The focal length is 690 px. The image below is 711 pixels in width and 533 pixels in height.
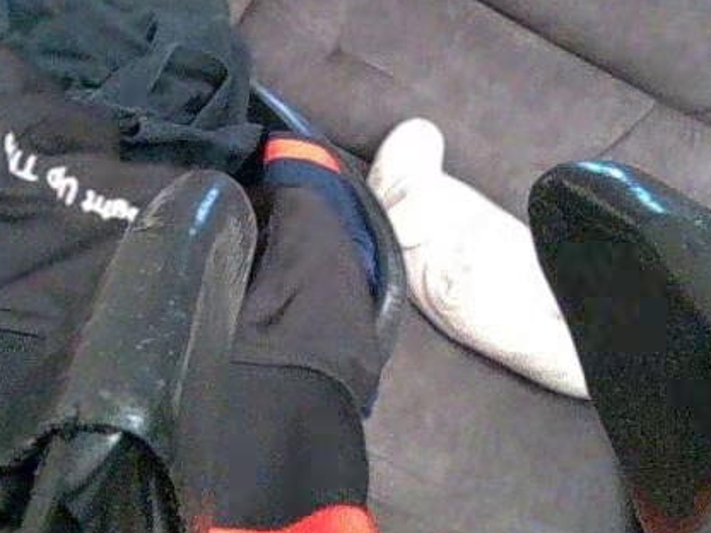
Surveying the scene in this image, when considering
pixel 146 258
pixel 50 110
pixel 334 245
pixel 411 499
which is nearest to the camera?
pixel 146 258

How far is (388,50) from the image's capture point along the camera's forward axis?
1.008 m

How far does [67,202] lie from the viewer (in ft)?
0.860

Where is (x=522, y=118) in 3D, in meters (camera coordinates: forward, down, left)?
(1.030, -0.218, -0.244)

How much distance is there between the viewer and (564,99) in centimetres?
102.8

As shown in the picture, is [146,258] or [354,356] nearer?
[146,258]

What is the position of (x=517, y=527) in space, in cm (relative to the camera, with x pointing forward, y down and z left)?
(77.8, 27.4, -16.9)

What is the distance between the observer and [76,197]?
10.46 inches

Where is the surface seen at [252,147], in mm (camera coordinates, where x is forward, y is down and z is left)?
(406, -71, 61)

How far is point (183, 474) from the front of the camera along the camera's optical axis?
63mm

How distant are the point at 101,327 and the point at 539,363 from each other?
79.6cm

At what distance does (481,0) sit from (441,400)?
581 millimetres

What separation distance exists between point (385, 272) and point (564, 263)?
0.278m

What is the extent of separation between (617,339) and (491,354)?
76.0cm

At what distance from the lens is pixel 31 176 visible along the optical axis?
10.03 inches

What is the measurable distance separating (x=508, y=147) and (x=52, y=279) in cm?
88.9

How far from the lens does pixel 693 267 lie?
73 mm

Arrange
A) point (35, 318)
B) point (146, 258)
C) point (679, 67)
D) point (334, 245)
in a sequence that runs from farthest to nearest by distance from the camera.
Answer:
point (679, 67), point (334, 245), point (35, 318), point (146, 258)

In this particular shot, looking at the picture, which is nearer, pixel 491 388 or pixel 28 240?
pixel 28 240

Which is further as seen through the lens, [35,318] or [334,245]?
[334,245]

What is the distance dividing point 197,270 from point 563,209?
5.1cm

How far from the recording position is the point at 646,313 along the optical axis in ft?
0.253

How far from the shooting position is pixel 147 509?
0.203 feet
